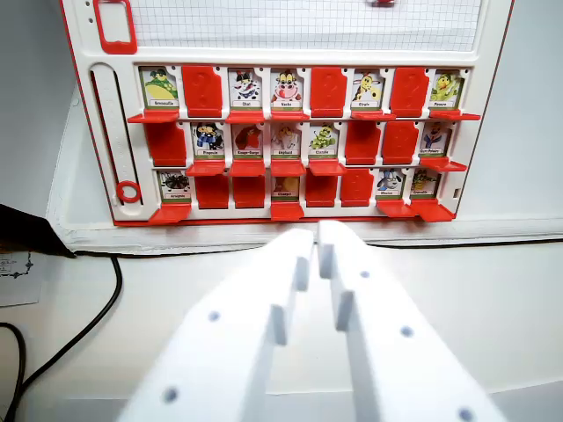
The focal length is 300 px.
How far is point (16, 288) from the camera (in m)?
0.260
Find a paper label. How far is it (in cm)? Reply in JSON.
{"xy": [16, 274], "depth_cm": 26.4}
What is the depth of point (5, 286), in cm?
26.0
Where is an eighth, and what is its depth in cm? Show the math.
Pixel: (438, 139)
Opposite edges: (422, 139), (447, 143)
Apparent size = sqrt((447 - 422)^2 + (143 - 139)^2) = 25 px
Actual size: about 2.3 cm
Distance from the camera = focal length * actual size / apparent size = 300 * 2.3 / 25 = 27.6 cm
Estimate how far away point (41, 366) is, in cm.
23.7
